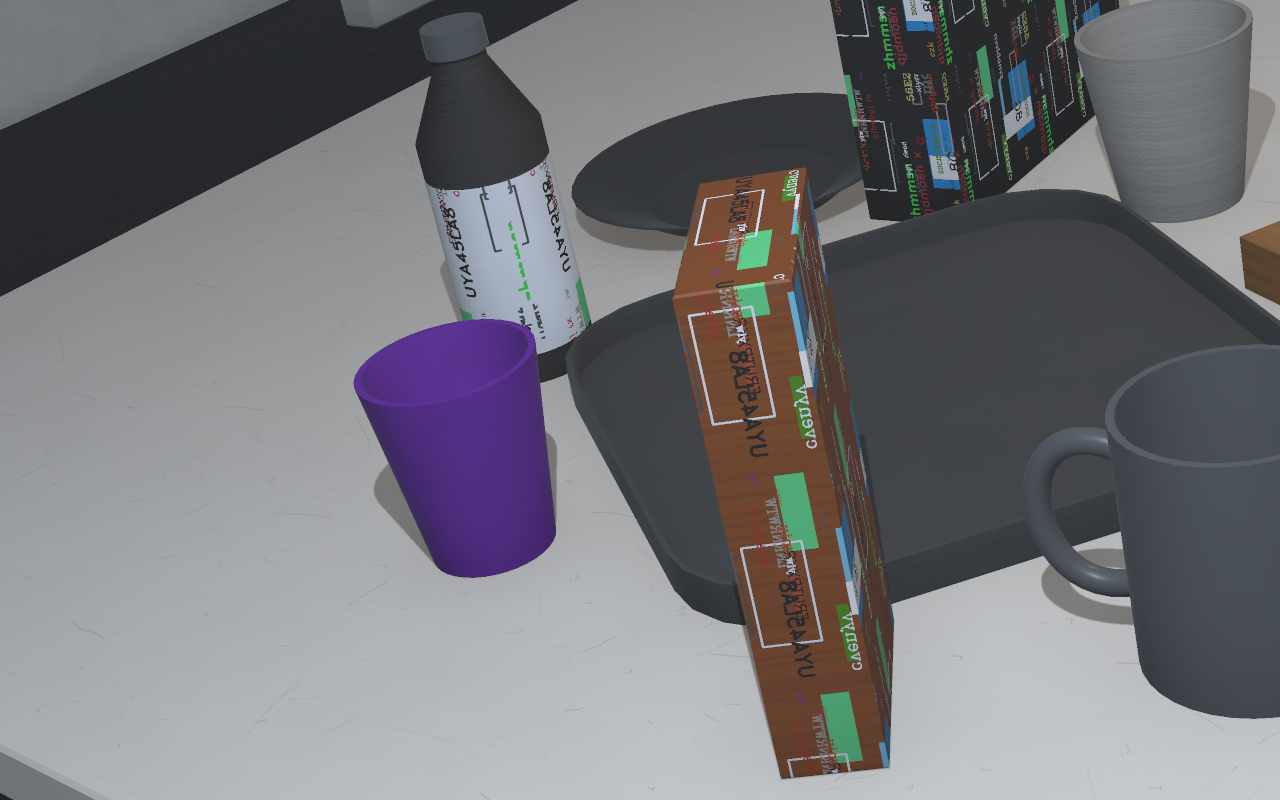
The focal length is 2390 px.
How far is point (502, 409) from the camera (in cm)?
95.8
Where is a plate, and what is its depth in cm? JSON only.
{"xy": [719, 149], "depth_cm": 136.3}
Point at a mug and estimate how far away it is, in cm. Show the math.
Location: (1188, 523)
Edges: (1151, 367), (1151, 685)
Size in pixels = 685 - 367 = 318 px
True size ~ 11.0 cm
Distance from the camera = focal length * true size / size in pixels = 2390 * 11.0 / 318 = 82.7 cm
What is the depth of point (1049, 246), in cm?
116.0
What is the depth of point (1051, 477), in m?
0.83
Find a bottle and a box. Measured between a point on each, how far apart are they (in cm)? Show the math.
Bottle: at (497, 194), depth ~ 110.9 cm
Box: at (788, 470), depth ~ 76.7 cm
Difference across the image ~ 16.4 cm
Depth difference = 110.9 - 76.7 = 34.2 cm
Distance = sqrt(difference across the image**2 + depth difference**2) = sqrt(16.4**2 + 34.2**2) = 37.9 cm
